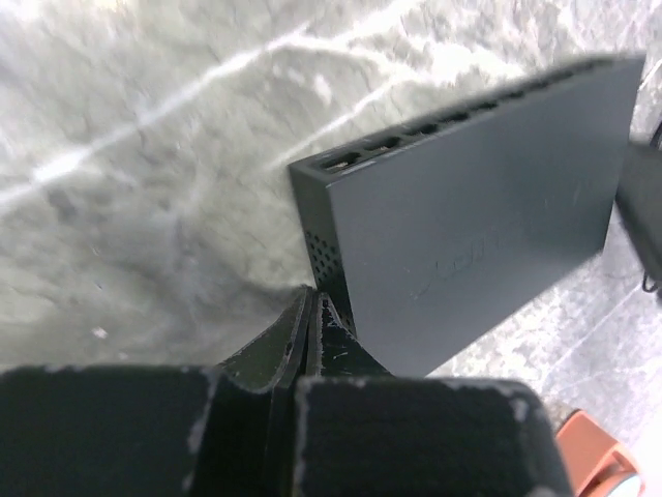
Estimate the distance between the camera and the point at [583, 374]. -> 0.357 meters
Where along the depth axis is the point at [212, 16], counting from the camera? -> 0.102 meters
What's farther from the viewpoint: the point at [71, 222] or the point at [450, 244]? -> the point at [450, 244]
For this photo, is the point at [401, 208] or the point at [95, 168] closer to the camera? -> the point at [95, 168]
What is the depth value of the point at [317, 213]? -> 0.124 meters
